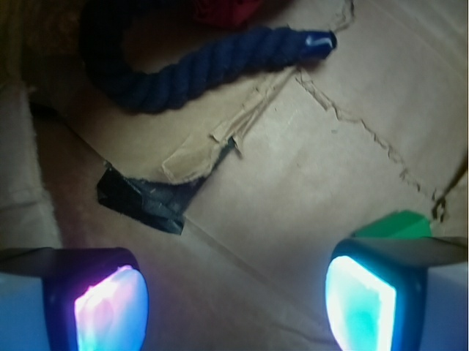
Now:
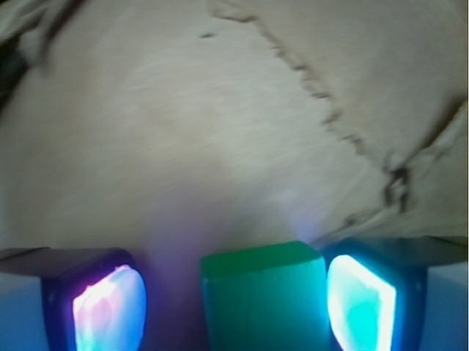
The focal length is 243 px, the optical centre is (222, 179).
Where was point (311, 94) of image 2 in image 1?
[392, 161]
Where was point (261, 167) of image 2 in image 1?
[367, 203]
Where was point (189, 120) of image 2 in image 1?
[327, 180]
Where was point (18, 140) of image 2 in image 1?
[225, 196]
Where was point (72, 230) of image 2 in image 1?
[262, 245]
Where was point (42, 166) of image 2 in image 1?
[242, 210]
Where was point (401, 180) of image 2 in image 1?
[441, 205]
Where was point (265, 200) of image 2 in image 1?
[370, 221]
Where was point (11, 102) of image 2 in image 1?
[218, 174]
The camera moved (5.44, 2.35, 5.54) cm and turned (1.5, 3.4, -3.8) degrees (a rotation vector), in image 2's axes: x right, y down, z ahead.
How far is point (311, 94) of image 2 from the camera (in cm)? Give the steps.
Same point in image 1: (392, 161)
Lens distortion: too large to triangulate
Estimated depth ≈ 6.8 cm
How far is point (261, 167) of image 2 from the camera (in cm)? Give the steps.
Same point in image 1: (367, 203)
Lens distortion: small
Corrected for the turn = (367, 203) rotated by (-1.5, -3.4, 3.8) degrees = (347, 217)
Parallax in x = 347 - 261 = 86 px
Pixels from centre = 347 - 222 = 125 px
Depth = (focal length * move right - pixels from centre * move ahead) / parallax = (243 * 5.44 - 125 * 5.54) / 86 = (1321.92 - 692.5) / 86 = 629.42 / 86 = 7.3 cm
